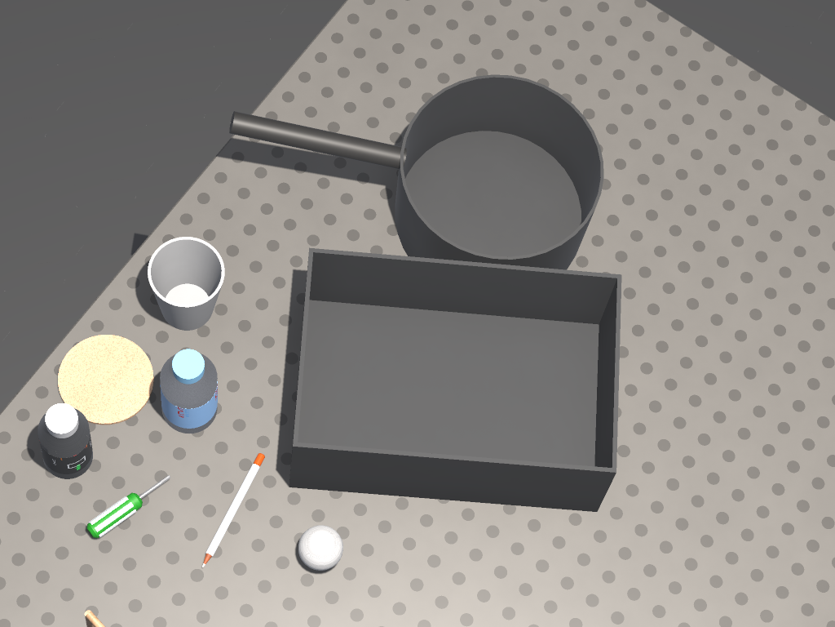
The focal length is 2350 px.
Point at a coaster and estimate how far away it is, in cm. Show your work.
Pixel: (106, 379)
Endpoints: (70, 349), (142, 406)
Apparent size = √((142 - 70)² + (406 - 349)²) = 92 px
Physical size ≈ 9.2 cm
Distance from the camera = focal length · physical size / apparent size = 2350 · 9.2 / 92 = 235.0 cm
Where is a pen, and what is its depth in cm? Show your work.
Pixel: (233, 508)
Endpoints: (202, 567), (262, 454)
Apparent size = √((262 - 202)² + (567 - 454)²) = 128 px
Physical size ≈ 12.4 cm
Distance from the camera = focal length · physical size / apparent size = 2350 · 12.4 / 128 = 227.7 cm
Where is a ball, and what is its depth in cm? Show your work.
Pixel: (320, 548)
Endpoints: (305, 532), (336, 563)
Apparent size = √((336 - 305)² + (563 - 532)²) = 44 px
Physical size ≈ 4.1 cm
Distance from the camera = focal length · physical size / apparent size = 2350 · 4.1 / 44 = 219.0 cm
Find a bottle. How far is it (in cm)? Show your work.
Pixel: (188, 392)
Endpoints: (161, 391), (217, 391)
Apparent size = 217 - 161 = 56 px
Physical size ≈ 5.3 cm
Distance from the camera = focal length · physical size / apparent size = 2350 · 5.3 / 56 = 222.4 cm
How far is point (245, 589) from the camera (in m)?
2.228
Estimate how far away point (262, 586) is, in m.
2.230
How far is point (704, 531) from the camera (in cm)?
228.6
